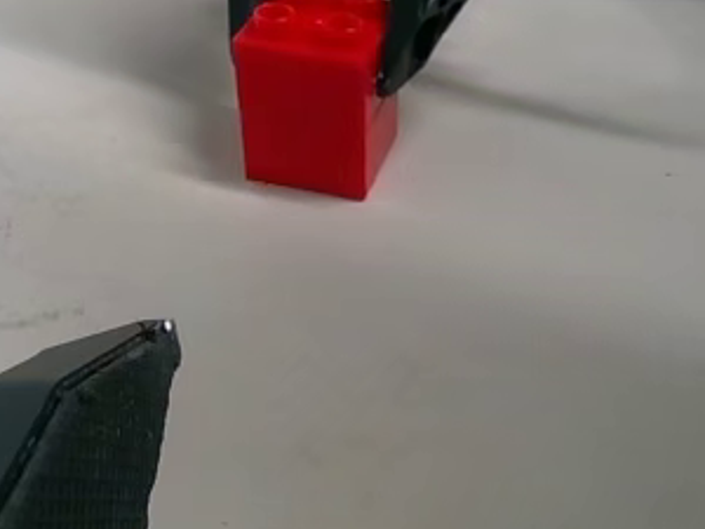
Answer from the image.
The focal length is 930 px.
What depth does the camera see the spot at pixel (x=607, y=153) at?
9.5in
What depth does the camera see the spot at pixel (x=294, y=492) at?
6.3in
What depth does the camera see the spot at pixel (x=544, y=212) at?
8.8in
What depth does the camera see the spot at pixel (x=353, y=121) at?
8.3in
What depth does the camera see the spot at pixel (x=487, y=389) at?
7.0in
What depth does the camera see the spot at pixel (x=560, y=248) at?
8.4in
